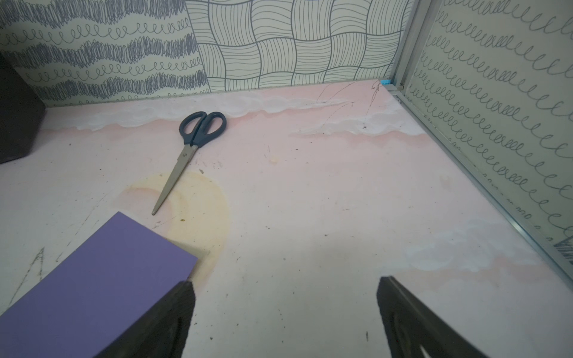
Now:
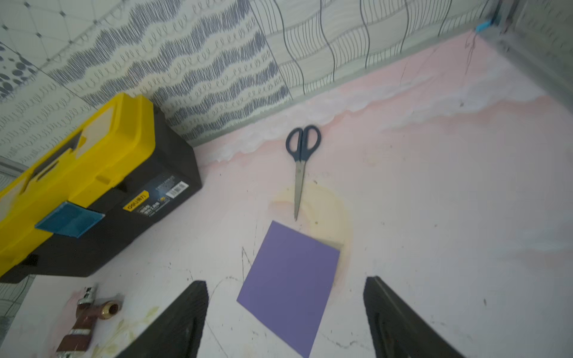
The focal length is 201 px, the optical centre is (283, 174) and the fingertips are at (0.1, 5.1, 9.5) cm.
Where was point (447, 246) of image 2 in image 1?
[333, 260]
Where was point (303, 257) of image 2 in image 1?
[141, 267]
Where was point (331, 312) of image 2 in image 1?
out of view
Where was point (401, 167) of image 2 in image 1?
[302, 170]
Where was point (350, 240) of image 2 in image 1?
[221, 246]
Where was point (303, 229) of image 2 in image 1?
[160, 227]
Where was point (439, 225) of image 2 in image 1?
[327, 234]
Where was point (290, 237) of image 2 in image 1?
[133, 236]
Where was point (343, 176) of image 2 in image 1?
[238, 169]
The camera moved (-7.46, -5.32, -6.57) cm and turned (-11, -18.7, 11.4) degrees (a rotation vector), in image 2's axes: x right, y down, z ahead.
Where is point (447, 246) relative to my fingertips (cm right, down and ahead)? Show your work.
In image 1: (333, 260)
Lens distortion: small
Without the rotation = (333, 260) rotated by (11, 18.7, -11.4) degrees = (421, 208)
Shift in y = 208 - 246 = -38 px
Pixels from centre = 208 - 174 = 34 px
Depth = (focal length * move down - pixels from centre * move ahead) / shift = (201 * (-5.32) - 34 * (-6.57)) / (-38) = (-1069.32 - (-223.38)) / (-38) = -845.94 / (-38) = 22.3 cm
Right of the camera ≈ 18.3 cm
Down from the camera ≈ 7.5 cm
Offset = (right, down, depth) - fingertips = (18.3, 7.5, 22.3) - (0.1, 5.1, 9.5) = (18.2, 2.4, 12.8) cm
Between the fingers? no
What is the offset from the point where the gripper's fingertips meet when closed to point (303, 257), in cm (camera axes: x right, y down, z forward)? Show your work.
In image 1: (141, 267)
Lens distortion: small
Without the rotation = (141, 267) rotated by (11, 18.7, -11.4) degrees = (242, 229)
Shift in x = 242 - 303 = -61 px
Pixels from centre = 242 - 283 = -41 px
Depth = (focal length * move right - pixels from centre * move ahead) / shift = (201 * (-7.46) - (-41) * (-6.57)) / (-61) = (-1499.46 - 269.37) / (-61) = -1768.83 / (-61) = 29.0 cm
Right of the camera ≈ 2.8 cm
Down from the camera ≈ 11.1 cm
Offset = (right, down, depth) - fingertips = (2.8, 11.1, 29.0) - (0.1, 5.1, 9.5) = (2.7, 6.0, 19.5) cm
Between the fingers? no
